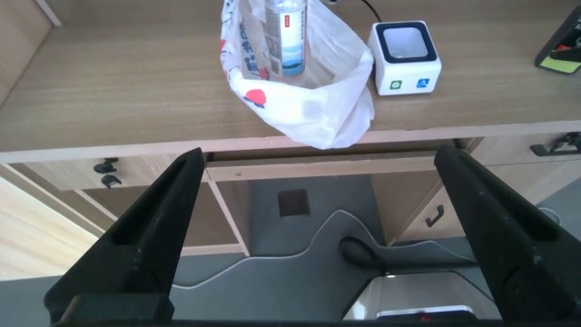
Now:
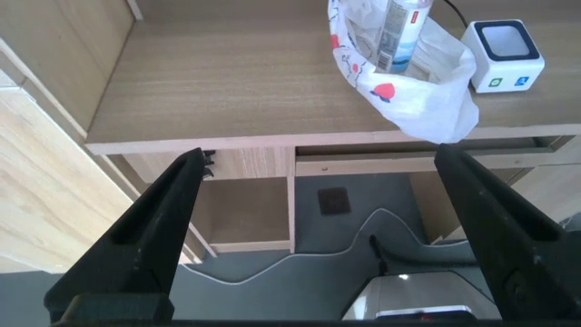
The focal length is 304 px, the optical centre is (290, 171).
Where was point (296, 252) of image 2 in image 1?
[251, 255]
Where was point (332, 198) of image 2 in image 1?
[292, 200]
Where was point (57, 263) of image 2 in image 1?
[2, 271]
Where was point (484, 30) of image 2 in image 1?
[386, 32]
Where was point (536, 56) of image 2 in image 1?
[434, 58]
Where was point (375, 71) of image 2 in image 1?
[243, 77]
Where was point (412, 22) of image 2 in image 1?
[286, 26]
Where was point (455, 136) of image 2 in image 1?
[341, 141]
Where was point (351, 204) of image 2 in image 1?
[311, 206]
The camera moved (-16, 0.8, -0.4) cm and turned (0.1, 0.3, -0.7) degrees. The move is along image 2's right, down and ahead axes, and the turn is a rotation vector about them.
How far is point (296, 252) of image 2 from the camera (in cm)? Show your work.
Same point in image 1: (251, 255)
Lens distortion: small
Corrected for the turn = (251, 255) rotated by (-0.1, -0.3, 0.7) degrees = (248, 255)
Disparity in x = 248 - 296 = -48 px
Pixels from centre = 248 - 290 = -42 px
Depth = (focal length × move right - pixels from centre × move ahead) / disparity = (304 × (-16) - (-42) × (-0.4)) / (-48) = (-4864 - 16.8) / (-48) = -4880.8 / (-48) = 101.7 cm
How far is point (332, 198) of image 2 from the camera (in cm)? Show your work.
Same point in image 1: (292, 200)
Lens distortion: small
Corrected for the turn = (292, 200) rotated by (-0.1, -0.3, 0.7) degrees = (290, 201)
Disparity in x = 290 - 332 = -42 px
Pixels from centre = 290 - 290 = 0 px
Depth = (focal length × move right - pixels from centre × move ahead) / disparity = (304 × (-16) - 0 × (-0.4)) / (-42) = (-4864 - 0) / (-42) = -4864 / (-42) = 115.8 cm
